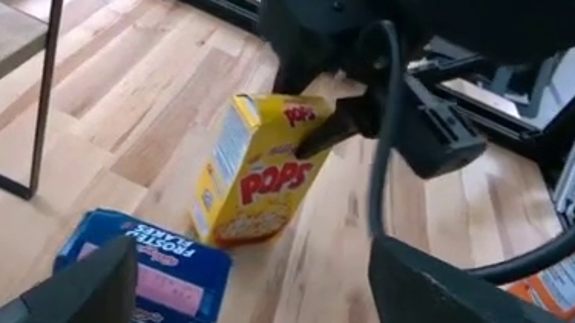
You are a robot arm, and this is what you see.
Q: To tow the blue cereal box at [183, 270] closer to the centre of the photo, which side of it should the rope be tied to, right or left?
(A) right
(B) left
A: A
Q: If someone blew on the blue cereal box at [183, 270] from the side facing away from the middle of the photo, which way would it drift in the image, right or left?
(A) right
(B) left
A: A
